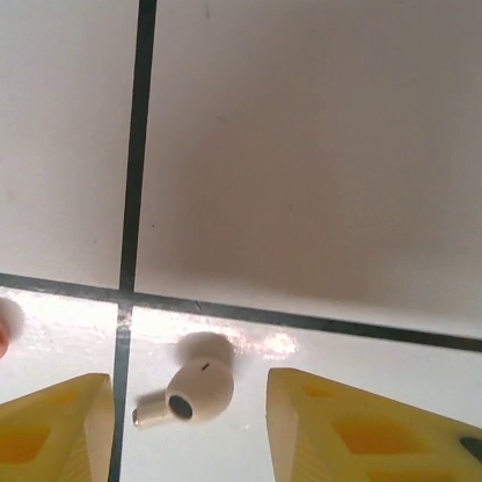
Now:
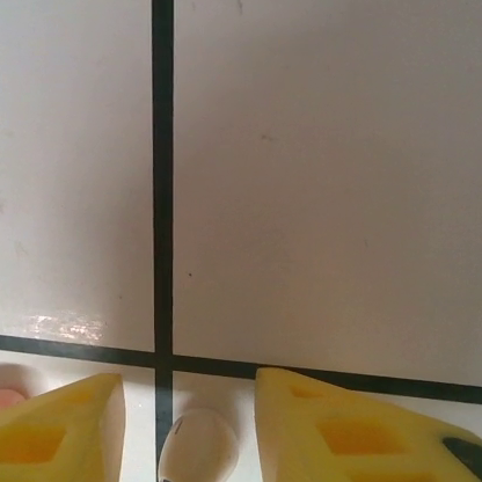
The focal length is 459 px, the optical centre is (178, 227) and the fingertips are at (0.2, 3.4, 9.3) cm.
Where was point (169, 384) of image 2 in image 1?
[129, 317]
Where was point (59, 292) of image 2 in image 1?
[42, 235]
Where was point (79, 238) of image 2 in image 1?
[63, 190]
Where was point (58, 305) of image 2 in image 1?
[39, 246]
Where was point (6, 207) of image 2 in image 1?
[2, 160]
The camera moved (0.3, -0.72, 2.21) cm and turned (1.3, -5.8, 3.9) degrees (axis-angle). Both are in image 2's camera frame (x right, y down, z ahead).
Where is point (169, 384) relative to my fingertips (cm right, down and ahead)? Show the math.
Same point in image 1: (129, 317)
Lens distortion: small
Corrected for the turn = (129, 317) rotated by (-1.3, 5.8, -3.9) degrees = (182, 329)
Disparity in y = 329 − 384 = -55 px
Pixels from centre = 329 − 227 = 102 px
Depth = (focal length × move down − pixels from centre × move ahead) / disparity = (459 × (-0.72) − 102 × 2.21) / (-55) = (-330.48 − 225.42) / (-55) = -555.9 / (-55) = 10.1 cm
Right of the camera = (x − centre x) × depth / focal length = (169 − 178) × 10.1 / 459 = -0.2 cm
Down from the camera = (y − centre y) × depth / focal length = (384 − 227) × 10.1 / 459 = 3.5 cm
From the fingertips = (right, down, depth) − fingertips = (-0.2, 3.5, 10.1) − (0.2, 3.4, 9.3) = (-0.4, 0.1, 0.8) cm
Between the fingers? maybe
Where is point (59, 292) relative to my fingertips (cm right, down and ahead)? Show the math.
Same point in image 1: (42, 235)
Lens distortion: small
Corrected for the turn = (42, 235) rotated by (-1.3, 5.8, -3.9) degrees = (92, 253)
Disparity in y = 253 − 292 = -39 px
Pixels from centre = 253 − 227 = 26 px
Depth = (focal length × move down − pixels from centre × move ahead) / disparity = (459 × (-0.72) − 26 × 2.21) / (-39) = (-330.48 − 57.46) / (-39) = -387.94 / (-39) = 9.9 cm
Right of the camera = (x − centre x) × depth / focal length = (59 − 178) × 9.9 / 459 = -2.6 cm
Down from the camera = (y − centre y) × depth / focal length = (292 − 227) × 9.9 / 459 = 1.4 cm
From the fingertips = (right, down, depth) − fingertips = (-2.6, 1.4, 9.9) − (0.2, 3.4, 9.3) = (-2.8, -2.0, 0.6) cm
Between the fingers? maybe
